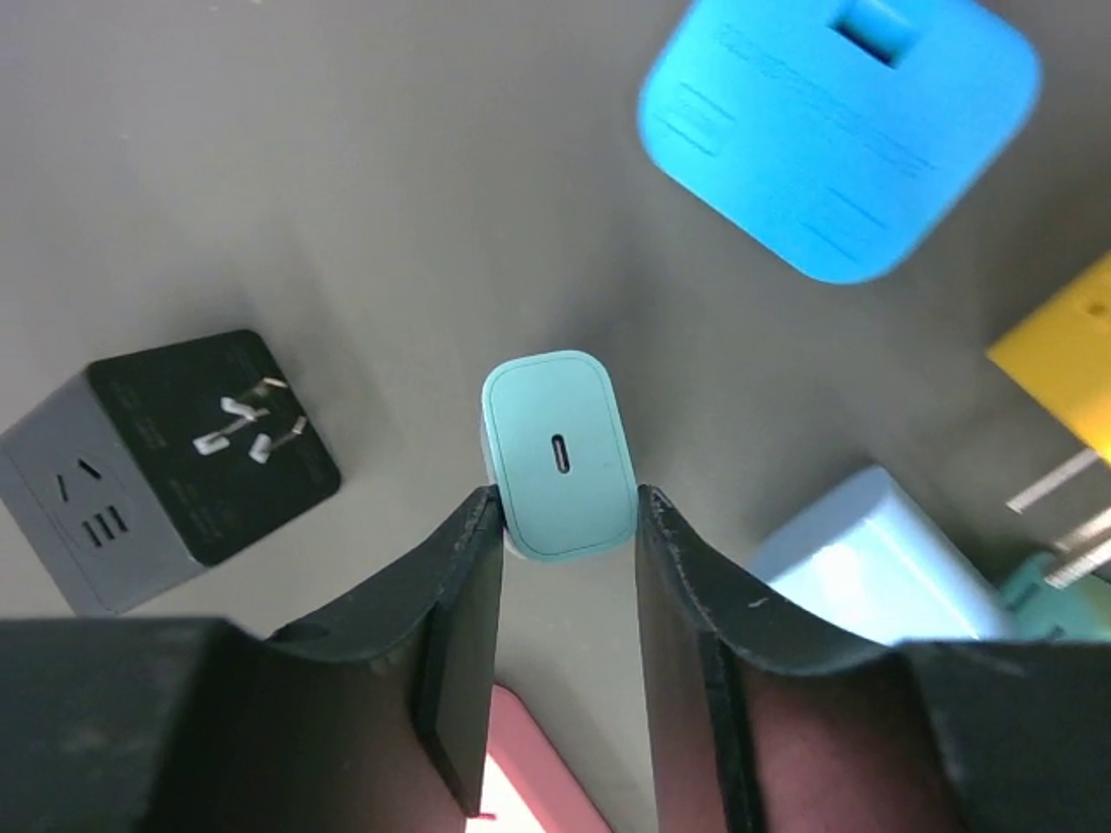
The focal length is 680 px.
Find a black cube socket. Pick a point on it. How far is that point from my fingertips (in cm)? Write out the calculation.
Where the fingertips would meet: pixel (568, 505), depth ≈ 14.9 cm
Black cube socket: pixel (170, 455), depth ≈ 17.6 cm
Ahead = object depth − fingertip depth = 17.6 − 14.9 = 2.7 cm
Right of the fingertips ≈ -10.4 cm
Down from the fingertips ≈ -0.9 cm
Distance = √(ahead² + right² + down²) = √(2.7² + (-10.4)² + (-0.9)²) = 10.8 cm
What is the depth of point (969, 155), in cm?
12.7
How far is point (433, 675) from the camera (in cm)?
7.7
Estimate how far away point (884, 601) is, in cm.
14.6
